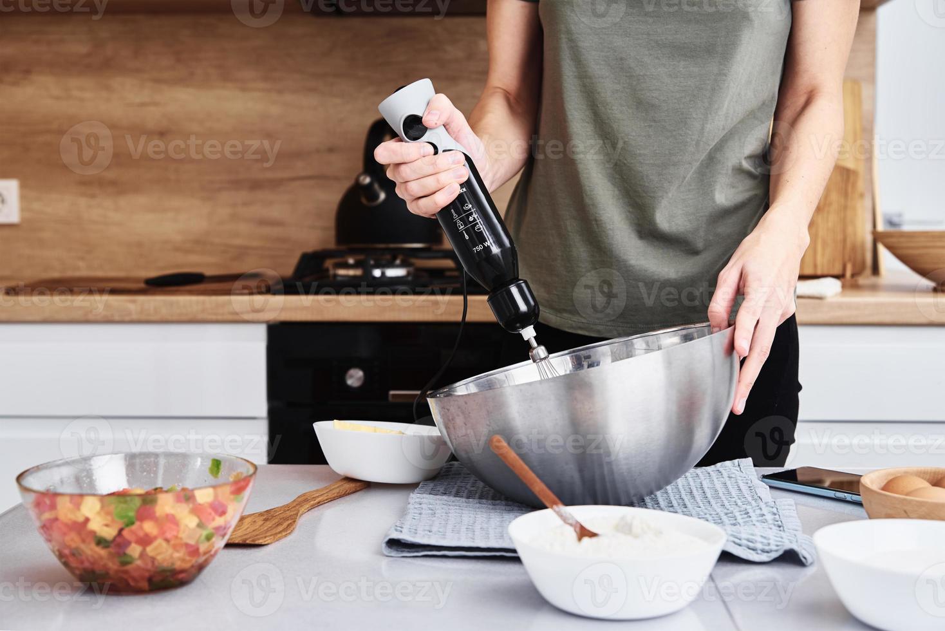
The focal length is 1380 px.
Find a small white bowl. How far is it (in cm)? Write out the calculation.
Location: (616, 574)
Opposite edges: (522, 562), (711, 570)
Apparent span = √((711 - 522)² + (570 - 562)²) = 189 px
Actual span ≈ 15.5 cm
Depth = focal length · actual span / apparent span = 1380 · 15.5 / 189 = 113.2 cm
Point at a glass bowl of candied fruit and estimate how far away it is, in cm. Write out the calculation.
Location: (137, 514)
Opposite edges: (33, 517), (243, 508)
Apparent span = √((243 - 33)² + (517 - 508)²) = 210 px
Actual span ≈ 17.9 cm
Depth = focal length · actual span / apparent span = 1380 · 17.9 / 210 = 117.6 cm
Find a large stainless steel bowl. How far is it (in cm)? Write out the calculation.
Location: (598, 414)
Opposite edges: (448, 443), (734, 389)
Apparent span = √((734 - 448)² + (443 - 389)²) = 291 px
Actual span ≈ 28.1 cm
Depth = focal length · actual span / apparent span = 1380 · 28.1 / 291 = 133.3 cm
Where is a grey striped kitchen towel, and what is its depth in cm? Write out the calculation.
Location: (694, 492)
Opposite edges: (387, 534), (795, 511)
Apparent span = √((795 - 387)² + (534 - 511)²) = 409 px
Actual span ≈ 40.7 cm
Depth = focal length · actual span / apparent span = 1380 · 40.7 / 409 = 137.3 cm
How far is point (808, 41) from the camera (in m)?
1.843
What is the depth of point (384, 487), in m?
1.545
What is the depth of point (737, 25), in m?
1.848
